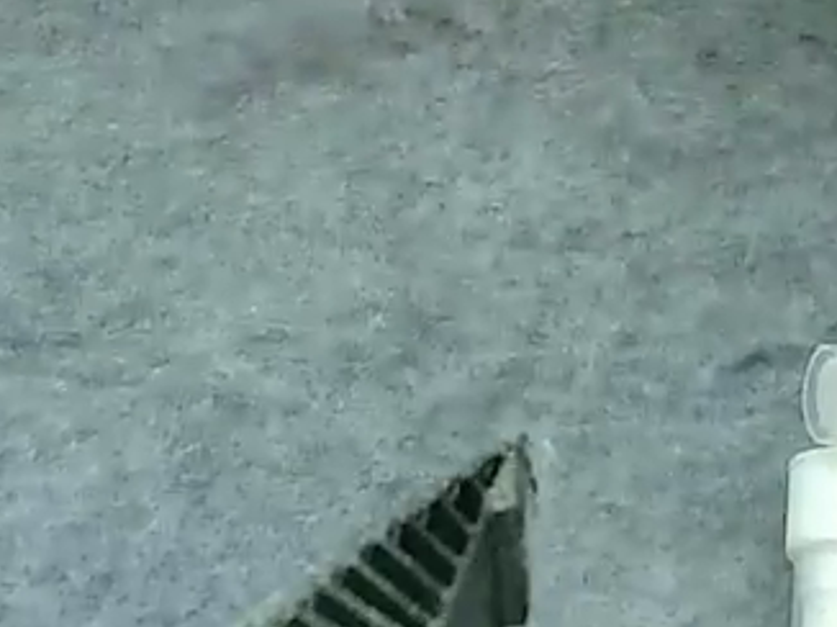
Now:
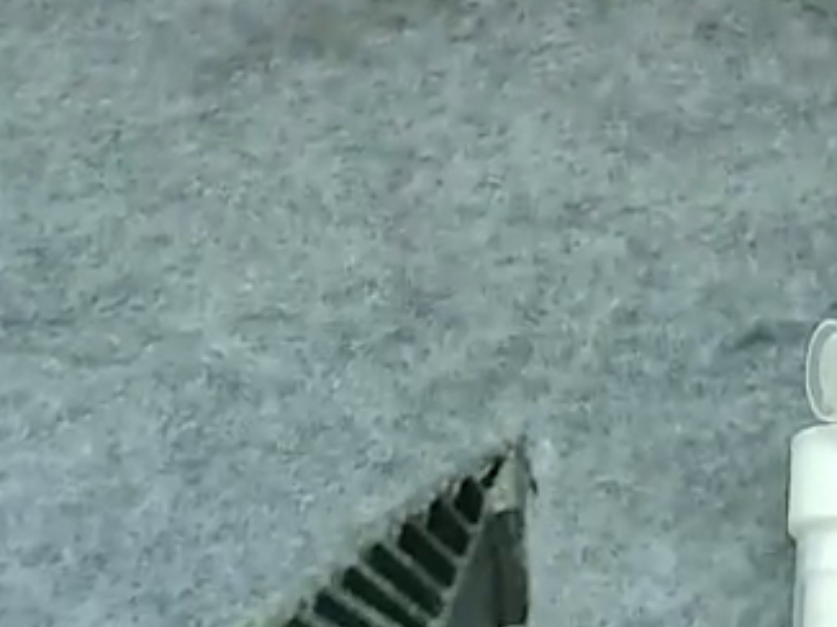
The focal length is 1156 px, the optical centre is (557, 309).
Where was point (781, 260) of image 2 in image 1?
[779, 284]
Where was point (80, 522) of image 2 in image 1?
[88, 542]
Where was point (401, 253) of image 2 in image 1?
[405, 276]
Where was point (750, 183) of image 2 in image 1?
[749, 208]
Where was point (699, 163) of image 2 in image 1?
[699, 188]
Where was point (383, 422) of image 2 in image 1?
[386, 444]
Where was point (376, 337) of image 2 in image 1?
[379, 359]
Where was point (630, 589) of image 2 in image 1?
[630, 610]
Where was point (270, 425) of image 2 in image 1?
[275, 446]
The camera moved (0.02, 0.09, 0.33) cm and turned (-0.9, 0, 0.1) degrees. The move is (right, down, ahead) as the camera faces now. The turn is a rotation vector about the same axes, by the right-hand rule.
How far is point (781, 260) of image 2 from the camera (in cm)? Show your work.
Same point in image 1: (779, 284)
Lens distortion: small
Corrected for the turn = (779, 284) rotated by (0.9, 0, -0.1) degrees = (779, 265)
Parallax in y = 265 - 260 = 5 px, too small to triangulate
Estimated depth ≈ 23.4 cm
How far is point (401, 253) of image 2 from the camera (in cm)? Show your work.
Same point in image 1: (405, 276)
Lens distortion: small
Corrected for the turn = (405, 276) rotated by (0.9, 0, -0.1) degrees = (405, 258)
Parallax in y = 258 - 253 = 5 px, too small to triangulate
Estimated depth ≈ 24.2 cm
